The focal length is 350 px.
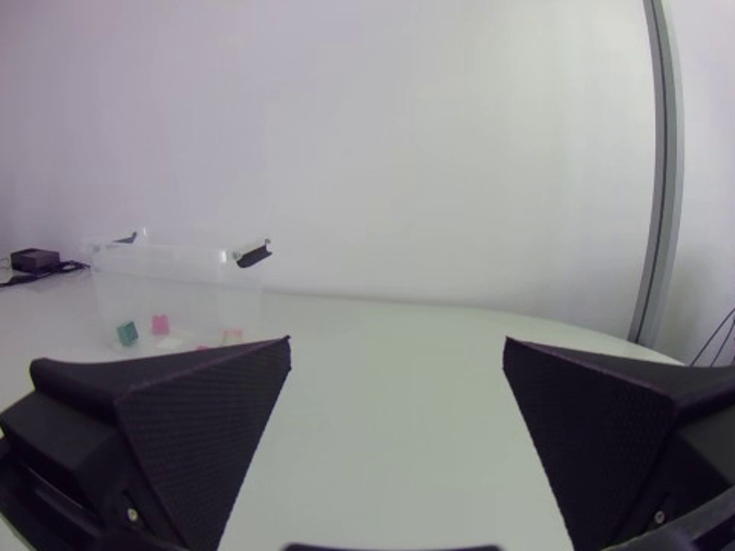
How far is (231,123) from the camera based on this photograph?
0.748 metres

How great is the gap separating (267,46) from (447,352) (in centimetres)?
79.5

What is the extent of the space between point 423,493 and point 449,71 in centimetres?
79.5

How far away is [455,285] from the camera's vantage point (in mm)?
808

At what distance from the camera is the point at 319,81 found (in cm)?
71.0

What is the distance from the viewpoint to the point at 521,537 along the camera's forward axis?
0.202 m

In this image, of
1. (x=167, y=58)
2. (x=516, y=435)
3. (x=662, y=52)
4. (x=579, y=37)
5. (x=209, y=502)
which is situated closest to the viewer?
(x=209, y=502)

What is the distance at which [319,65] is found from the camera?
2.294ft

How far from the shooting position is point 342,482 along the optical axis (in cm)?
28.0

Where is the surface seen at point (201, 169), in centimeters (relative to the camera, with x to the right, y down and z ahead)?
(-42.5, -26.1, 78.2)

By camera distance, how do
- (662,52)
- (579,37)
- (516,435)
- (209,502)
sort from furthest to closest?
(579,37) → (662,52) → (516,435) → (209,502)

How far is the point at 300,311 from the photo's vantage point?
710 millimetres

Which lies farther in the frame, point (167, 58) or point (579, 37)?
point (167, 58)

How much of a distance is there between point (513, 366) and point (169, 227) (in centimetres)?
94.1

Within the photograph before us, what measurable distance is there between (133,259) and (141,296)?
0.055 meters

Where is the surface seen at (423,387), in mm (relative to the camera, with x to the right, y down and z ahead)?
(73, 152, 447)

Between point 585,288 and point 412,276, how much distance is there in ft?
1.524

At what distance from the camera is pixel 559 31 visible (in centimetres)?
62.0

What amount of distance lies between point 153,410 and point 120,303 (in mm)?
519

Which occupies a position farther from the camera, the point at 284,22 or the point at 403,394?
the point at 284,22

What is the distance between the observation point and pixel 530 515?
0.737 feet

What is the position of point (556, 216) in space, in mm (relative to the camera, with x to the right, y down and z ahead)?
(455, -140, 746)

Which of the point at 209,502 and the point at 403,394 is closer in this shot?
the point at 209,502
